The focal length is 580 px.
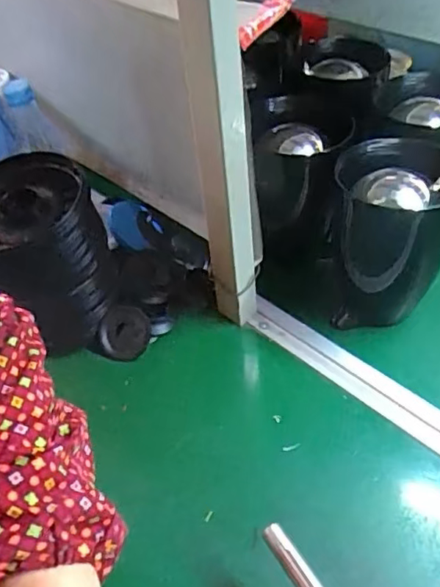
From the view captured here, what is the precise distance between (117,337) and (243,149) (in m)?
0.27

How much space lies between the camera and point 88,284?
66.6 centimetres

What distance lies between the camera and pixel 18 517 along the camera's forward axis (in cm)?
34.3

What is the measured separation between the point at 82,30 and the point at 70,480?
0.54m

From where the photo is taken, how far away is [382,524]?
0.51 meters

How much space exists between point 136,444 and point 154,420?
0.111 feet

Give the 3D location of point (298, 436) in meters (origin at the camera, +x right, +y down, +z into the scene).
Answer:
(0.080, 0.146, 0.582)

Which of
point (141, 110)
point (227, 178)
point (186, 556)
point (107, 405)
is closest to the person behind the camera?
point (186, 556)

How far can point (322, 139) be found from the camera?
0.67 meters

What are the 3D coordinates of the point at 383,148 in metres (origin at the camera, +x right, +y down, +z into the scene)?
(0.177, -0.157, 0.632)

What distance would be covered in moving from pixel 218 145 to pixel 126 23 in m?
0.18

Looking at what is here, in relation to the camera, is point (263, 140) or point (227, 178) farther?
point (263, 140)

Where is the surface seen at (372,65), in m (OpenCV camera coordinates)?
(0.197, -0.295, 0.759)

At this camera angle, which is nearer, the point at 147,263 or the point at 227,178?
the point at 227,178

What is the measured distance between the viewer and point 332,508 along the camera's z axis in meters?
0.53

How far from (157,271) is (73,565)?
427 millimetres

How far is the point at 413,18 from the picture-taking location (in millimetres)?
925

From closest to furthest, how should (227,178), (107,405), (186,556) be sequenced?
(186,556)
(227,178)
(107,405)

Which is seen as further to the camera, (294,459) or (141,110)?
(141,110)

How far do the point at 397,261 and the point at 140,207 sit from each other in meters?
0.35

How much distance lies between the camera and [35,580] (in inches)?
13.18

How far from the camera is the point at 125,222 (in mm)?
768

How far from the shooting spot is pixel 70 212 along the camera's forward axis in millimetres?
594
